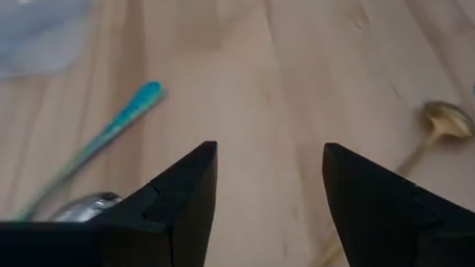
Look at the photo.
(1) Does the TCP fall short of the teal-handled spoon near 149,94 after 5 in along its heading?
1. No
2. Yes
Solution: 2.
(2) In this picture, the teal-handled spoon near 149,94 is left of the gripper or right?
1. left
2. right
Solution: 1.
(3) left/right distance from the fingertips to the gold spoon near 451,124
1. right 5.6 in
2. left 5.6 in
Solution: 1.
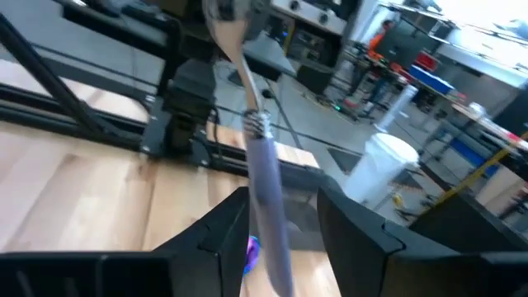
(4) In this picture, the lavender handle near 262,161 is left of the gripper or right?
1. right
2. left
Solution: 2.
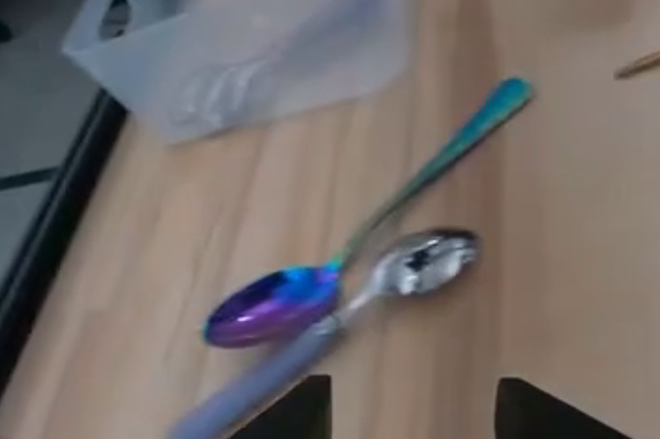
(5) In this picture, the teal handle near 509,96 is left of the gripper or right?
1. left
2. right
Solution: 2.
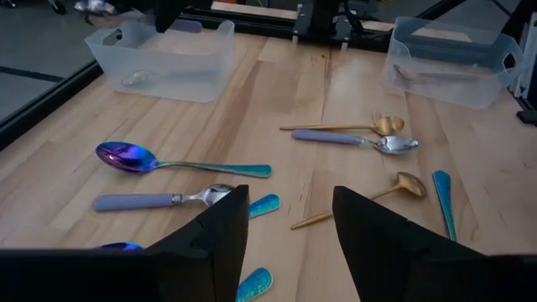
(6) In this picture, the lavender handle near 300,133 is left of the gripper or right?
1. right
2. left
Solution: 1.
